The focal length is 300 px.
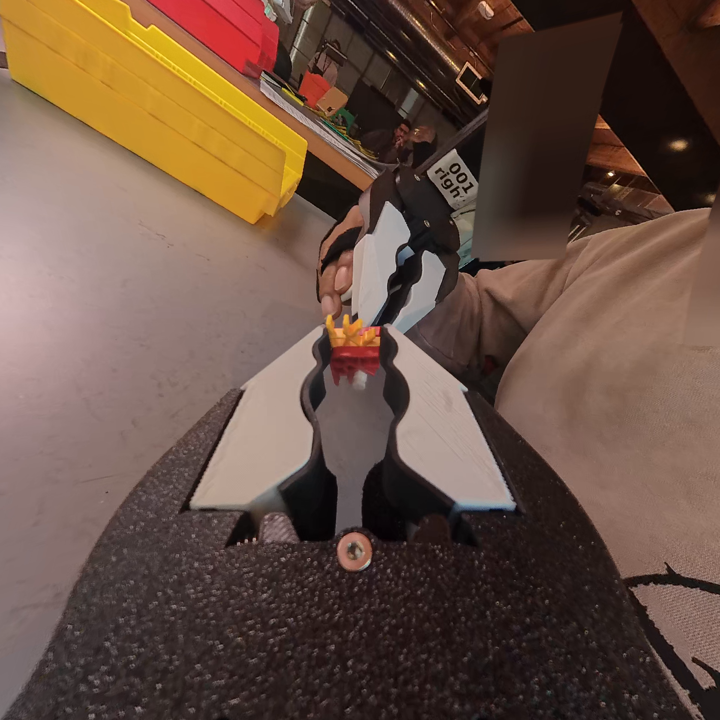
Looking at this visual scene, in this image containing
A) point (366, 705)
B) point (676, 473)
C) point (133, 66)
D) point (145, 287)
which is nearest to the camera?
point (366, 705)

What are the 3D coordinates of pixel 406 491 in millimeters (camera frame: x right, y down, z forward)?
(11, 31, 72)

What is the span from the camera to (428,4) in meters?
4.83

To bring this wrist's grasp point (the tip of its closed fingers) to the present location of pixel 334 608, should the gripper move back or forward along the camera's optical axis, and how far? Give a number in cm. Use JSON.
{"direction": "back", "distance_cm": 10.7}

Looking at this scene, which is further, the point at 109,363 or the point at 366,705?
the point at 109,363

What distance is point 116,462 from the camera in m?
0.14

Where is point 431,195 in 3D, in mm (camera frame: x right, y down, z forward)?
(55, -127, 235)

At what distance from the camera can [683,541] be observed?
0.552 ft

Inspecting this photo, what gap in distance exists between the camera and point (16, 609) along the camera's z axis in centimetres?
10.0

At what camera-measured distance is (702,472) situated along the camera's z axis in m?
0.17

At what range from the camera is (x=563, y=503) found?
2.52 inches

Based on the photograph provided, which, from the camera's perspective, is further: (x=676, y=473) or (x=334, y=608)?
(x=676, y=473)

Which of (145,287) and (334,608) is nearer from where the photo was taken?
(334,608)

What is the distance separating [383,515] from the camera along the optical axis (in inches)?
7.74

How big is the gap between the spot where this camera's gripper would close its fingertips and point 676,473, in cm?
21.0

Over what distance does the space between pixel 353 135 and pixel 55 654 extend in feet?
17.33

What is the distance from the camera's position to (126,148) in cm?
35.6

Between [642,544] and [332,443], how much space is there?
20.0cm

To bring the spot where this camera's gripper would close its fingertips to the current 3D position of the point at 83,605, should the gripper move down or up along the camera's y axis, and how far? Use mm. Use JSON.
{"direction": "down", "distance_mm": 54}

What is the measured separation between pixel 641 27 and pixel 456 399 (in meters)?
4.73

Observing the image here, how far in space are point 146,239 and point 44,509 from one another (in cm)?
22.9

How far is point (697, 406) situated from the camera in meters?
0.19

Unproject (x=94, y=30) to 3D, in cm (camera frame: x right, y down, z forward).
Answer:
(-25.2, -31.2, 28.7)

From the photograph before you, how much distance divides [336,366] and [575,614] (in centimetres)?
11.1

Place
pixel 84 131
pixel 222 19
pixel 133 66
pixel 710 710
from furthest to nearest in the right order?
pixel 222 19 → pixel 84 131 → pixel 133 66 → pixel 710 710

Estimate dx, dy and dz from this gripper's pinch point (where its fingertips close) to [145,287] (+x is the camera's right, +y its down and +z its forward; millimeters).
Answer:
(-162, -41, 75)

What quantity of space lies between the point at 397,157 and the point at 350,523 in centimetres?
423.3
